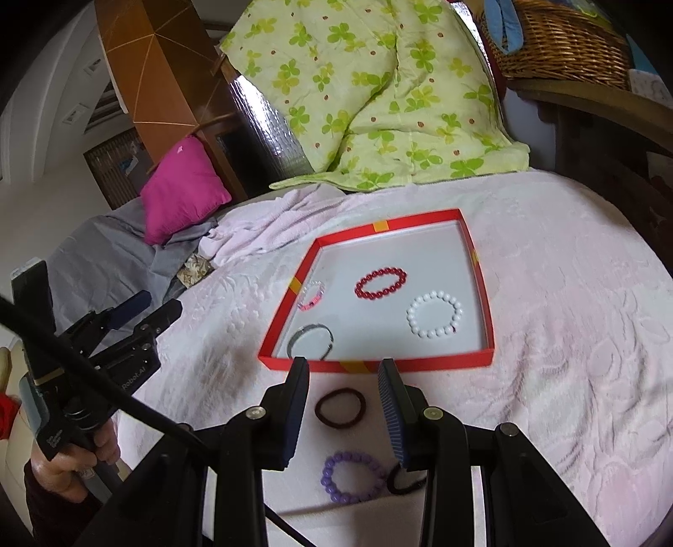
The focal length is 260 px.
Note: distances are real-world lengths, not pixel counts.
The straight-line distance between the point at (254, 331) and the point at (283, 420) is 34.7 centimetres.
When the point at (283, 420) and the point at (254, 331) are compared by camera distance, the farther is the point at (254, 331).
The 3D distance between the point at (434, 252) and the point at (521, 122) comes to 83.9 centimetres.
In this photo, of the point at (215, 222) and the point at (434, 252), the one closer to the camera is the point at (434, 252).
Along the camera's viewing axis, the point at (300, 229) is 63.2 centimetres out.
The vector from the point at (300, 229) to the point at (215, 222) has a length of 34.0 centimetres.
Between the point at (243, 420) and the point at (521, 122), the greater distance from the camera belongs to the point at (521, 122).
